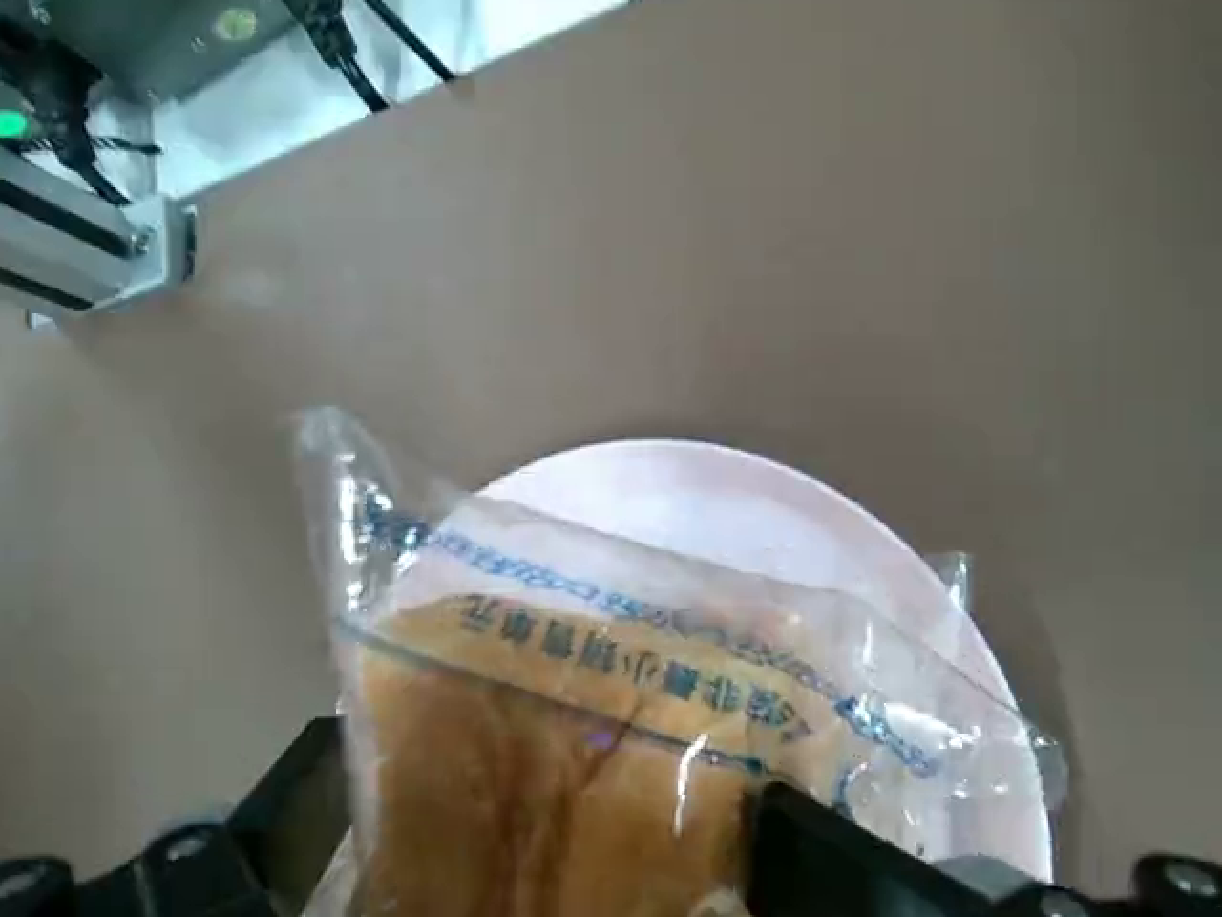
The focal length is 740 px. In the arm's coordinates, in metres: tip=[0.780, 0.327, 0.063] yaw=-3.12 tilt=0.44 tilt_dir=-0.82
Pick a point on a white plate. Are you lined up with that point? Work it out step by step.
White plate: pixel (766, 501)
Spot straight below the gripper: (572, 720)
Offset right in the image: about 0.038 m
Offset up in the image: about 0.051 m
Image right, in the arm's axes = (cos(yaw), sin(yaw)) = (cos(-3.12), sin(-3.12)) = (-1.000, -0.022)
Image up, in the arm's axes = (-sin(yaw), cos(yaw)) = (0.022, -1.000)
Move = offset right * image right + offset up * image up = 0.038 * (-1.000, -0.022) + 0.051 * (0.022, -1.000) = (-0.037, -0.052) m
Target = tip + move = (0.780, 0.327) + (-0.037, -0.052) = (0.743, 0.275) m
Distance to move = sqrt((-0.037)^2 + (-0.052)^2) = 0.064 m
Lined up (within 0.02 m)? 0.064 >= 0.02, so no
